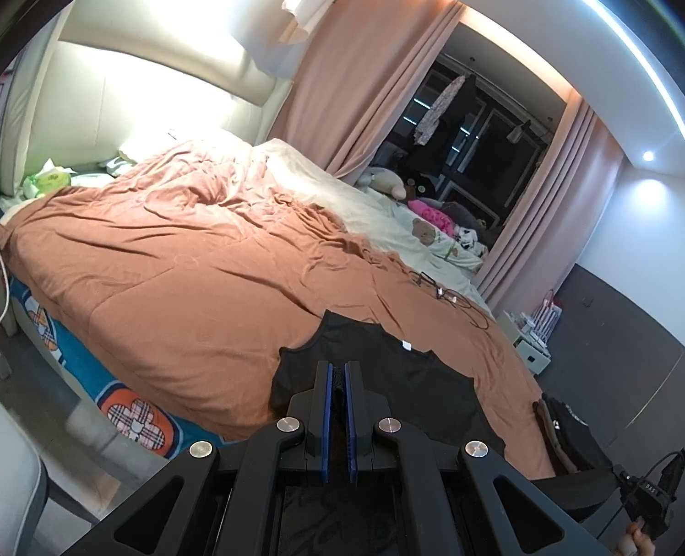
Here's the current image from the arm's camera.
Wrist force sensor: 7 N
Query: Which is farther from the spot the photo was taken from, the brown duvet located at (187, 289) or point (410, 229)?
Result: Point (410, 229).
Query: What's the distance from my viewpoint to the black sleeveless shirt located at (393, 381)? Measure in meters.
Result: Approx. 0.468 meters.
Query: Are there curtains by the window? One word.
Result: Yes
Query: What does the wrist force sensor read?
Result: 7 N
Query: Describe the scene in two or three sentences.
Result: A bedroom with a large bed covered by a rumpled orange-brown blanket, with a black sleeveless top laid out on it in front of a dark gripper. Behind the bed, pink curtains frame a dark window with clothes hanging in it, and plush toys and other soft items are piled near the sill. A small pale cabinet stands by the dark lower part of the wall on the right.
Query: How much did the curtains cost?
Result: Can't tell from the photo.
